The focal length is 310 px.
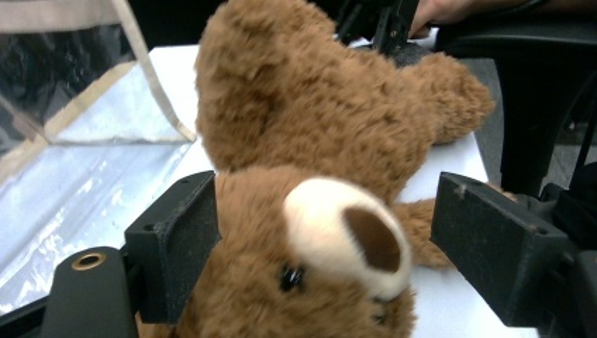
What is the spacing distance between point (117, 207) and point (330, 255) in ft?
0.840

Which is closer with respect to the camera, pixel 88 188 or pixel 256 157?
pixel 256 157

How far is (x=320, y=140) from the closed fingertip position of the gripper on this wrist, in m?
0.077

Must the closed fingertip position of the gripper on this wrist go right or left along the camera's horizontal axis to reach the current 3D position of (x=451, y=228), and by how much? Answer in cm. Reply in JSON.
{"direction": "right", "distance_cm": 3.6}

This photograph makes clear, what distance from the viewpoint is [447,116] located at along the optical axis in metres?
0.264

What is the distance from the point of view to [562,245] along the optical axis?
62 mm

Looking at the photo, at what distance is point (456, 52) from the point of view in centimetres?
37.6

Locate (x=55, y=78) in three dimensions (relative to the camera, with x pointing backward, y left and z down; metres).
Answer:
(-0.316, 0.253, -0.095)

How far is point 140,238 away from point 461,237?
0.270 ft

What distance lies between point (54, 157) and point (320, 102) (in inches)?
14.19

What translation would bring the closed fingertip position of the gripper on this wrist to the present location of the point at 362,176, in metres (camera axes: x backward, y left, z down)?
(-0.075, -0.030, -0.003)

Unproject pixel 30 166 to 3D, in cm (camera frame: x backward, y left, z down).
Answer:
(-36.2, 32.1, -0.3)

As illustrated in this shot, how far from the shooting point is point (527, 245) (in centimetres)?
6.4

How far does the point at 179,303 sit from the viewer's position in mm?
71

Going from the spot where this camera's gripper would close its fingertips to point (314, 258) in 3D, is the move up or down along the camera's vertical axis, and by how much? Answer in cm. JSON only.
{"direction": "down", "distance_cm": 2.7}

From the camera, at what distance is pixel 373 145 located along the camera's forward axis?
0.189 meters

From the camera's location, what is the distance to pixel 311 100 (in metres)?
0.188

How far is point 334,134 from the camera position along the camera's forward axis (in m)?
0.187

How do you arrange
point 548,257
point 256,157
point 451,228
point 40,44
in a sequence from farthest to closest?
point 40,44 → point 256,157 → point 451,228 → point 548,257

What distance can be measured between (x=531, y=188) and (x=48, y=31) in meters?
0.653

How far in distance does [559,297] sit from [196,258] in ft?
0.270

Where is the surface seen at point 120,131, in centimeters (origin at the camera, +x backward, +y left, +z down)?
(-36.1, 21.2, -4.5)

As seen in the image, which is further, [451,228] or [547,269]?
[451,228]

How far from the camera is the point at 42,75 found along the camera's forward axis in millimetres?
313

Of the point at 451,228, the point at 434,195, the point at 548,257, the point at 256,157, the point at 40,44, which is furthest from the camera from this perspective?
the point at 40,44

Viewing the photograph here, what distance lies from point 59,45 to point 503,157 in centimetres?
59.1

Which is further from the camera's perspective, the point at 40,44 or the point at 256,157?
the point at 40,44
